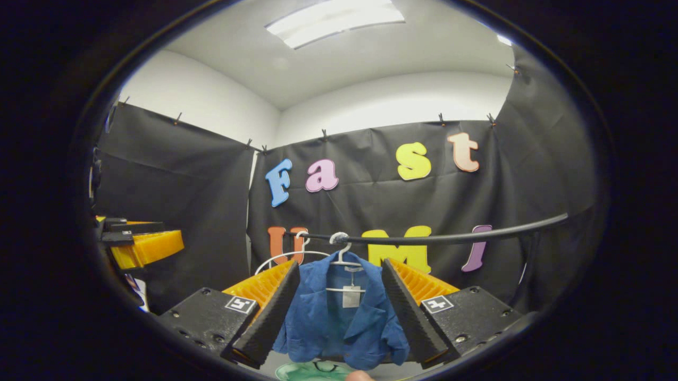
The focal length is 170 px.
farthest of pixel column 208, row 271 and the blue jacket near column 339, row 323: Pixel column 208, row 271
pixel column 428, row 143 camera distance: 89.5 centimetres
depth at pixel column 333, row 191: 95.4 centimetres
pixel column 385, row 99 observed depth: 152.9 centimetres
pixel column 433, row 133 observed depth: 91.0 centimetres
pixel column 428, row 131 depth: 92.3 centimetres
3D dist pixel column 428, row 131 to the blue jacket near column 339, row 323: 118.9 centimetres
